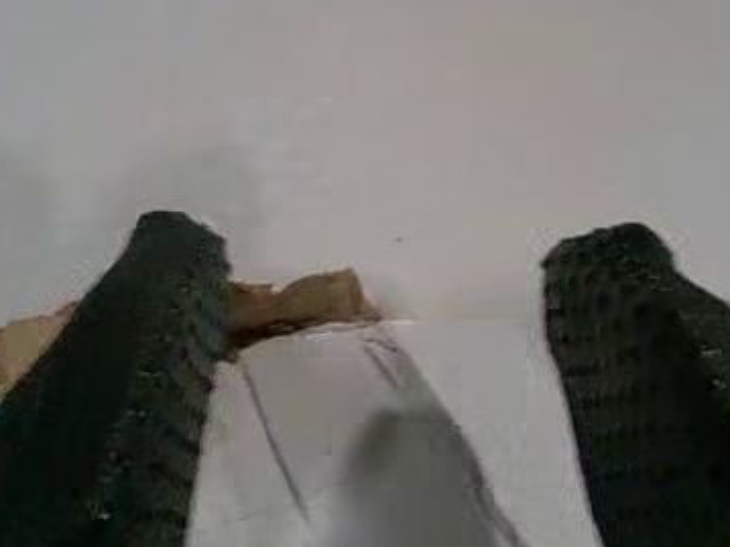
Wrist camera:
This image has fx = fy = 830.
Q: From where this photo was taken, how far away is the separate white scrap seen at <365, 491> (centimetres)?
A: 10.9
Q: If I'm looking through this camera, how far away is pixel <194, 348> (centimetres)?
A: 8.6
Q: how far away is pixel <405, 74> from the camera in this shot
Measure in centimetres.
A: 19.1
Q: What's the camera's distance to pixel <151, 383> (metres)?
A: 0.070
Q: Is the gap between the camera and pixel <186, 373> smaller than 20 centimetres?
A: Yes.
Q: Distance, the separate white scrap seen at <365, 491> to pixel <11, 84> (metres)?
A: 0.106
